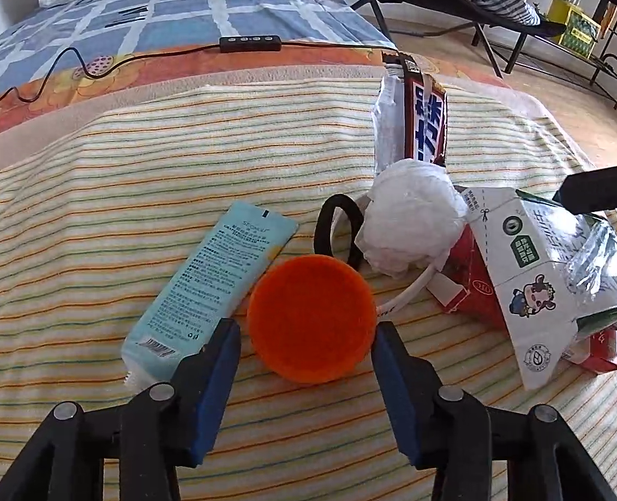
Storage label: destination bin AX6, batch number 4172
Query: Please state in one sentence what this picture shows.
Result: The picture shows a black two-fingered gripper above a striped cloth on which several small household items and pieces of packaging are lying.
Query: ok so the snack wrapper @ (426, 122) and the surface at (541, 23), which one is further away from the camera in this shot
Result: surface at (541, 23)
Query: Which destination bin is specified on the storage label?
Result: The specified destination bin is AX6.
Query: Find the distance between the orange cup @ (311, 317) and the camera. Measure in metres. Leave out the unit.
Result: 0.113
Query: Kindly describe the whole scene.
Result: A round orange object sits between the fingers of a black gripper, over a cloth with thin coloured stripes. Around it lie a light blue tube, a crumpled white wad, a wrapper and some cartons. Behind them, a black cable runs across patterned fabric, and dark metal furniture legs stand on the floor.
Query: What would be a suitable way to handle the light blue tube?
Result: Grip it gently, without squeezing.
